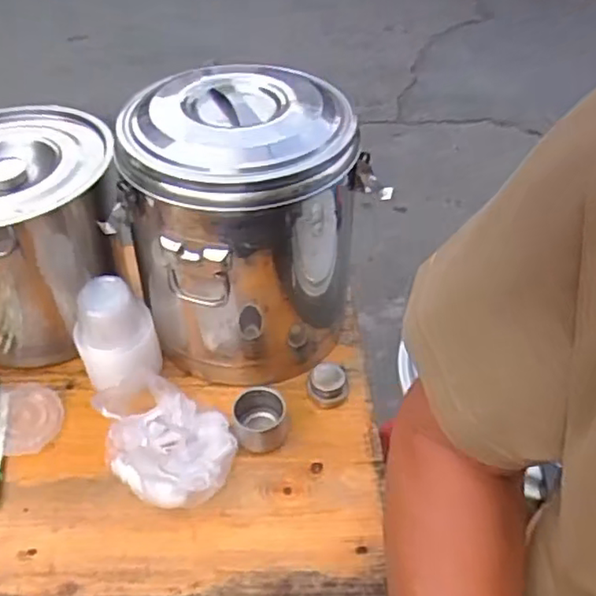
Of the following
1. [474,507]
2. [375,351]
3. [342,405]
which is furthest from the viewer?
[375,351]

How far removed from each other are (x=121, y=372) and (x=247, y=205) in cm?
32.6

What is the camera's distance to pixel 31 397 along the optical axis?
912mm

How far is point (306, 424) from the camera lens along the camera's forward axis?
90.8 cm

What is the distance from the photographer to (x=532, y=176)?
303mm

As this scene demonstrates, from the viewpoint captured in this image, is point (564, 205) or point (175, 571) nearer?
point (564, 205)

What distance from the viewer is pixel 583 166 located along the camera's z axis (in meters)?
0.26

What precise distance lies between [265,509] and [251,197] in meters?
0.39

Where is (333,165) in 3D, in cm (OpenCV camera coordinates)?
(4.2, -16.5, 74.3)

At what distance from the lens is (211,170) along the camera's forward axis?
0.70m

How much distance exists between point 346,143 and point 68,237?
1.457 feet

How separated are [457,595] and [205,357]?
0.60m

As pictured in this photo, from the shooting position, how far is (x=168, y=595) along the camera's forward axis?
741 mm

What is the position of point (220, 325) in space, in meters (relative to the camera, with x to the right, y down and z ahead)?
(-0.132, 0.040, 1.025)

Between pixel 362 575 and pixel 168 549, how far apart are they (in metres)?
0.23

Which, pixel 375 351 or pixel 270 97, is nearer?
pixel 270 97

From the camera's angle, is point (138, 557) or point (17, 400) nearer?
point (138, 557)

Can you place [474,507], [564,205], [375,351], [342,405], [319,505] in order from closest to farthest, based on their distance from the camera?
[564,205] → [474,507] → [319,505] → [342,405] → [375,351]

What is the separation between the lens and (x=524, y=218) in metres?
0.30

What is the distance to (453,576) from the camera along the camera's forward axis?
40.0 cm

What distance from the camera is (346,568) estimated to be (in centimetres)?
77.2

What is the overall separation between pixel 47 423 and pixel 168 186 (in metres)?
0.41

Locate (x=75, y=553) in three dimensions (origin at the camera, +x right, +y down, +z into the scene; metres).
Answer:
(-0.271, 0.302, 0.768)
